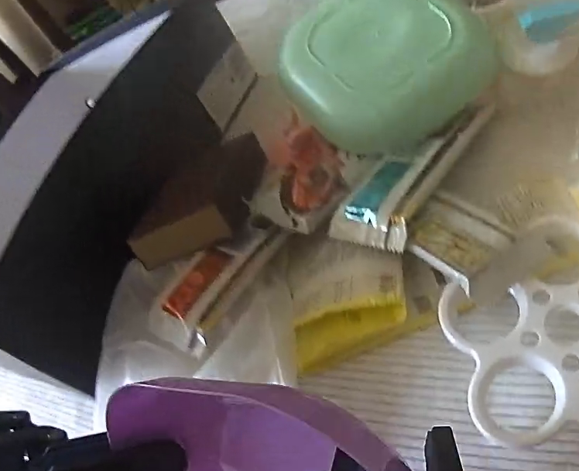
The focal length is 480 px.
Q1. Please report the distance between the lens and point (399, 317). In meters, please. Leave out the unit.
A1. 0.218

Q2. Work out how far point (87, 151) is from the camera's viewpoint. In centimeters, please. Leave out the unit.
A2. 29.0

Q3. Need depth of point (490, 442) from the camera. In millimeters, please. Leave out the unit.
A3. 172

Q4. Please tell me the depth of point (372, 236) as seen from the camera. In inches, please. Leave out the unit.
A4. 9.2

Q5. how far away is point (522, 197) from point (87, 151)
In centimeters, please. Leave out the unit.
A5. 26.3

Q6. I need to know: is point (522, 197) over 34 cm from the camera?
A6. No.

